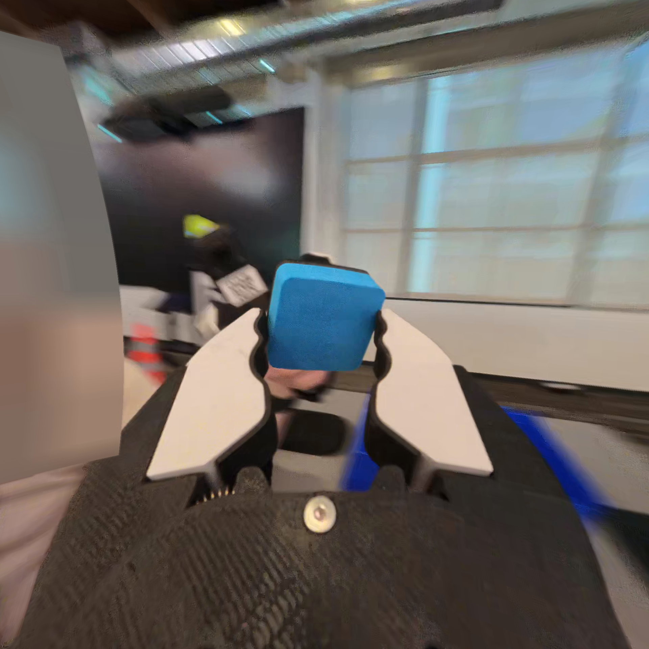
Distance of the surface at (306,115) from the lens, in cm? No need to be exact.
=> Estimated at 134 cm.
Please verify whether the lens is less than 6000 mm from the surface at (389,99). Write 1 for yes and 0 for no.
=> 1
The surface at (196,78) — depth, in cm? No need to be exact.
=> The depth is 230 cm.
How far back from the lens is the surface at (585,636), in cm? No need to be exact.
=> I'd say 4 cm.
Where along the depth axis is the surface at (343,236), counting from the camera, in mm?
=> Somewhere near 2929 mm.
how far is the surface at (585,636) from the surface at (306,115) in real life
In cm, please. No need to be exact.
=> About 169 cm.
